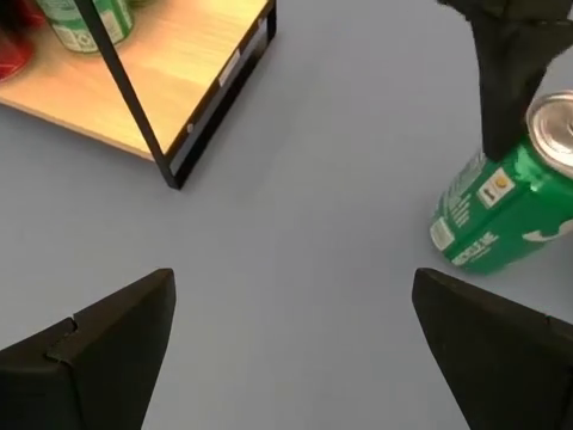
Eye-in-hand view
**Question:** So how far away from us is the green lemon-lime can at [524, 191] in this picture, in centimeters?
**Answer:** It's roughly 20 cm from the lens.

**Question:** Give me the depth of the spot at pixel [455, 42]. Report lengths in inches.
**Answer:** I'd estimate 15 in.

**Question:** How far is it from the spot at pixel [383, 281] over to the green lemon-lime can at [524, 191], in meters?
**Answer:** My estimate is 0.11 m.

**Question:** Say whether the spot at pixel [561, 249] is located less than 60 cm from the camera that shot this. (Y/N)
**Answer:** Y

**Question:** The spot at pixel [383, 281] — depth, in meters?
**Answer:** The spot at pixel [383, 281] sits about 0.28 m away.

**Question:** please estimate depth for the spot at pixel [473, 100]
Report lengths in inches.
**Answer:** Roughly 14 in.

